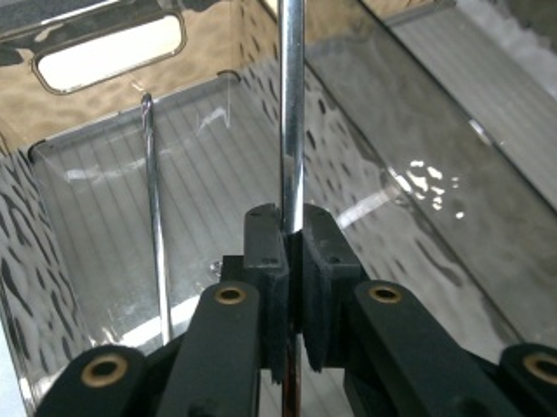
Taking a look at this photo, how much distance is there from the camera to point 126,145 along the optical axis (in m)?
0.233

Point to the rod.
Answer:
(289, 113)

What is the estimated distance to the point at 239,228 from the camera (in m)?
0.217

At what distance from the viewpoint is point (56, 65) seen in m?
0.196

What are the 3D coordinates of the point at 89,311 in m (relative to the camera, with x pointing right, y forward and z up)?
(-0.098, 0.190, -0.054)

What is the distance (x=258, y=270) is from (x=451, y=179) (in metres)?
0.152

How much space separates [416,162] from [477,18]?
7.05 inches

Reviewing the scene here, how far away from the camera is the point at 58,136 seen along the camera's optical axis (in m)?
0.232

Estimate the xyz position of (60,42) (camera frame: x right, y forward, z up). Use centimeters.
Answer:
(-11.3, 18.7, 8.6)

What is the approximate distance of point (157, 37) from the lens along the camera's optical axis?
215mm

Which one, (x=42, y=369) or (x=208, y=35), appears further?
(x=208, y=35)

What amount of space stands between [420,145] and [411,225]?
64 millimetres

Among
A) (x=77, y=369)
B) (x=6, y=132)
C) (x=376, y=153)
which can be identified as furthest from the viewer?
(x=6, y=132)

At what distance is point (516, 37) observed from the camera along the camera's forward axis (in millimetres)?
291

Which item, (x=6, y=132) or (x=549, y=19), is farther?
(x=549, y=19)

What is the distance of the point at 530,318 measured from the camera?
0.188 metres

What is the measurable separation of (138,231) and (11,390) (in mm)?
96

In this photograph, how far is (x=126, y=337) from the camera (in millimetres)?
186
